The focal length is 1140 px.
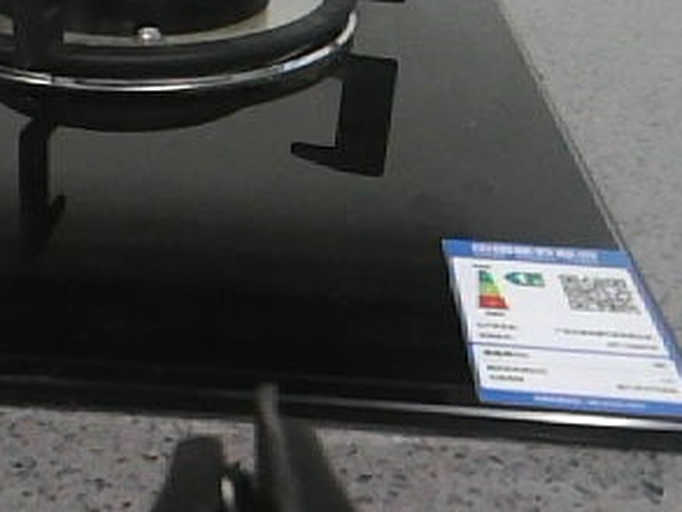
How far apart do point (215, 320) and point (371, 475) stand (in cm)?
5.2

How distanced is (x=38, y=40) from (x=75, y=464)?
0.18 metres

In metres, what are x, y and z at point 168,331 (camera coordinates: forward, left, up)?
(0.247, 0.037, -0.016)

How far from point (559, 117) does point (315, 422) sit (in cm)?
18.0

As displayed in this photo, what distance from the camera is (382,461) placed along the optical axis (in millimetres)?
228

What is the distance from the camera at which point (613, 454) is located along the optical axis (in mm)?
240

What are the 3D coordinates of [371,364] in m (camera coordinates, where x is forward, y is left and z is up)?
(0.245, -0.006, -0.023)

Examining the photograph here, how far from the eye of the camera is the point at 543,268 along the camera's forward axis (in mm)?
288

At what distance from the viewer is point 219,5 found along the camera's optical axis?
0.39 metres

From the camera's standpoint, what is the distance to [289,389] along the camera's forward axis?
23.4cm

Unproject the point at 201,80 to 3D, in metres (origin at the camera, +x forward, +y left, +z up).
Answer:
(0.365, 0.045, 0.057)

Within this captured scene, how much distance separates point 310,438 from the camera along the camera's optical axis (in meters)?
0.11

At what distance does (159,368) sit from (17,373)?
0.03 m

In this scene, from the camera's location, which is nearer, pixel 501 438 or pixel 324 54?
pixel 501 438

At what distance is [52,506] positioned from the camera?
207mm

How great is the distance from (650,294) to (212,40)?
0.18m

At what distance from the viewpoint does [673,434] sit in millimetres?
238

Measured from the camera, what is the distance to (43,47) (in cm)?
35.5

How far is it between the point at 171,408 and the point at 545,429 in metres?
0.07

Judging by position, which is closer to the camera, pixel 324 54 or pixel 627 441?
pixel 627 441
